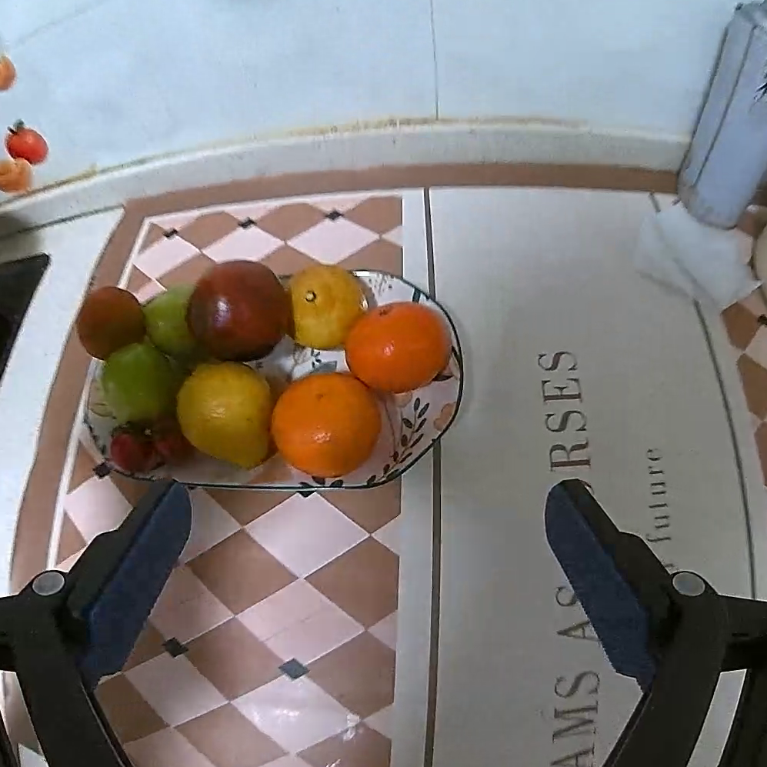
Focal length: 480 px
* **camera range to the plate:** 297 millimeters
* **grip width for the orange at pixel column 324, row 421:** 60 millimeters
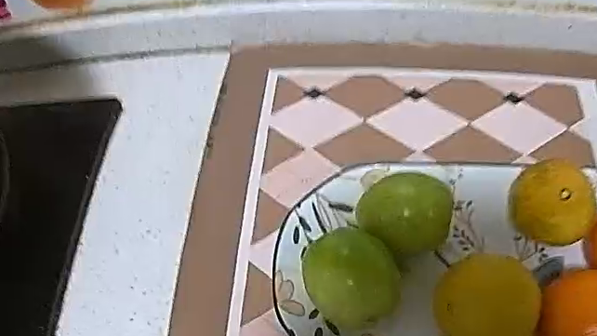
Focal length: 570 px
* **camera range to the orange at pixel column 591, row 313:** 304 millimeters
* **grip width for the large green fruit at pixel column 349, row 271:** 52 millimeters
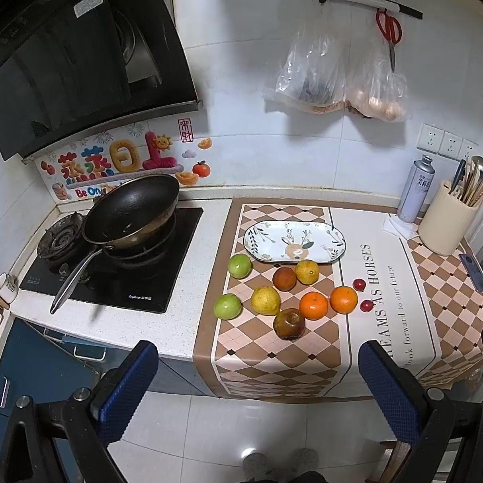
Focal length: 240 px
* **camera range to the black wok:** 686 millimeters
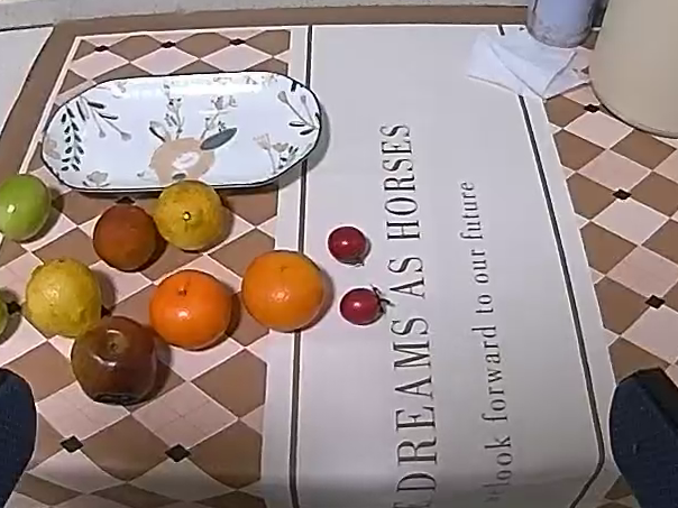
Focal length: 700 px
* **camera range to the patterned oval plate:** 678 millimeters
